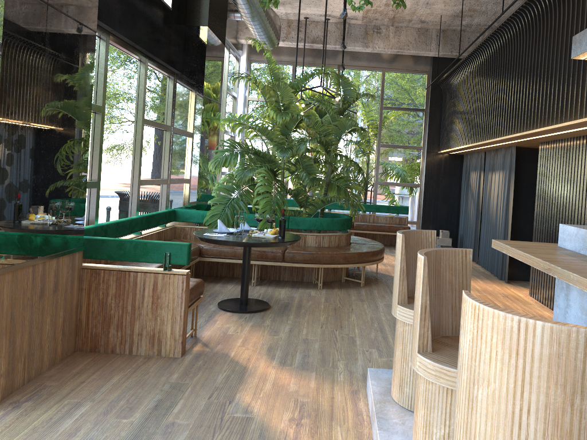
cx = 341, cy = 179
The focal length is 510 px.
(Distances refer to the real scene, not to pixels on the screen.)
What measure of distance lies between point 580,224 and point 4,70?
5.25 m

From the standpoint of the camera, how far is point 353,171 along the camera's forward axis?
731 centimetres

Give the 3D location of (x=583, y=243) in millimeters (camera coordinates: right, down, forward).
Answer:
(1461, 386, 3075)

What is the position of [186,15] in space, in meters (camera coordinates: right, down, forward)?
(-2.06, -2.16, 6.72)

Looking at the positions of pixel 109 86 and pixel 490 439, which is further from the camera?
pixel 109 86

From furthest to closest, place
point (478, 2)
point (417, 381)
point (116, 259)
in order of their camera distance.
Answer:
point (478, 2)
point (116, 259)
point (417, 381)

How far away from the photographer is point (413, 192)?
1103 cm

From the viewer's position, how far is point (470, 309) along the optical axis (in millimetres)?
1392

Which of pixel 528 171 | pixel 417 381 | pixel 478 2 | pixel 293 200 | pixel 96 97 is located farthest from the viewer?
pixel 293 200

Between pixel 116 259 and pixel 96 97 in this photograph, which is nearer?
pixel 116 259

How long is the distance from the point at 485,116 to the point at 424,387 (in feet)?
19.7

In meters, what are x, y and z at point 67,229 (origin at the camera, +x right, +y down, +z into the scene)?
(-1.91, 0.35, 3.55)

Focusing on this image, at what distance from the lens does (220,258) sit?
6.19 m

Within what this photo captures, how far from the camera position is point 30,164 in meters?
3.07

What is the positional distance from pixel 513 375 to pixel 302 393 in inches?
92.2

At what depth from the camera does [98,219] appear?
481 cm

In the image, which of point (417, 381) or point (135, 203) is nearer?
point (417, 381)

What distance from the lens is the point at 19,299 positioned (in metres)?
3.05

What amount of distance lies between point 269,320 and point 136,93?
2.91 m

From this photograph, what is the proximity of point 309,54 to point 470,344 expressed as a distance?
10065mm

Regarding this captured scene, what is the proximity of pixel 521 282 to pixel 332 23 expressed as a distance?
6.01 metres

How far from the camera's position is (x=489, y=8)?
343 inches

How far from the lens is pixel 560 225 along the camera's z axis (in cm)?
341
